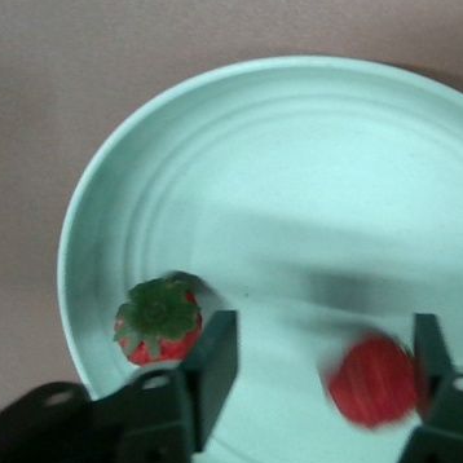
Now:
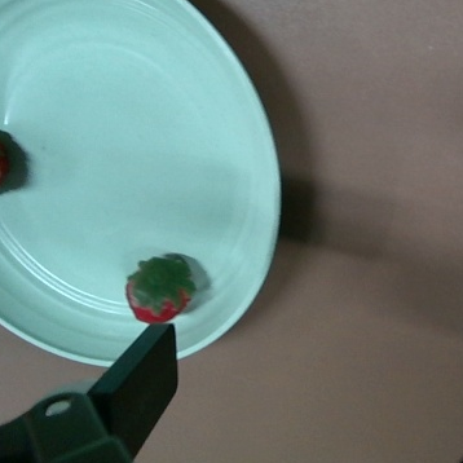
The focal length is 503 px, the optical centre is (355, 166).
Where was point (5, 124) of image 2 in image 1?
[195, 268]
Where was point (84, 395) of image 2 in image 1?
on the gripper
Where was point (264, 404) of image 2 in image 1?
out of view
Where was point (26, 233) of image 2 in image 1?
hidden
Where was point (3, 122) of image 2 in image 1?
[191, 265]
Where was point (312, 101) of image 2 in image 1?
out of view
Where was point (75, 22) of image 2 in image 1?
[300, 142]
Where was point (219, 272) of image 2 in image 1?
out of view
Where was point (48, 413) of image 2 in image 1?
on the gripper
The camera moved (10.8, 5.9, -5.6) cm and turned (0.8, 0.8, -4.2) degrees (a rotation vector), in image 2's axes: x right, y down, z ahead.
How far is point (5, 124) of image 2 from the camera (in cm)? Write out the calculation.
In image 1: (195, 268)
Lens distortion: small
Without the rotation = (195, 268) rotated by (-0.8, -0.8, 4.2) degrees = (179, 263)
Parallax in x = 179 - 5 = 174 px
Pixels from centre = 179 - 355 = -176 px
Depth = (focal length * move right - pixels from centre * move ahead) / parallax = (503 * 10.8 - (-176) * (-5.6)) / 174 = (5432.4 - 985.6) / 174 = 4446.8 / 174 = 25.6 cm
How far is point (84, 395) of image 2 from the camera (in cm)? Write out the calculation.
In image 1: it moves with the camera, so can't triangulate
Depth by eye: about 11.1 cm
